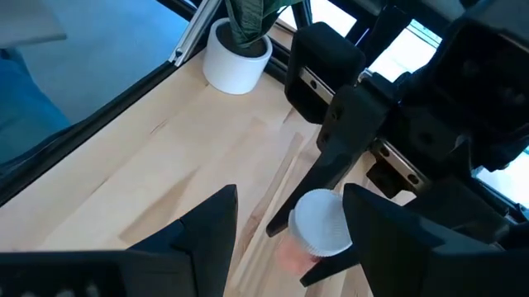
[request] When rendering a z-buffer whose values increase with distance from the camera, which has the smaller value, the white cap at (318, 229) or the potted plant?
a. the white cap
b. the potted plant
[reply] a
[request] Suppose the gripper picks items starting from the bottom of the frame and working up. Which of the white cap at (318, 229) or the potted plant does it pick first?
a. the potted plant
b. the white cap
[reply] b
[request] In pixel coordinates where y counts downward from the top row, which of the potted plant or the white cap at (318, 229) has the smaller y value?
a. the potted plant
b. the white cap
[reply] a
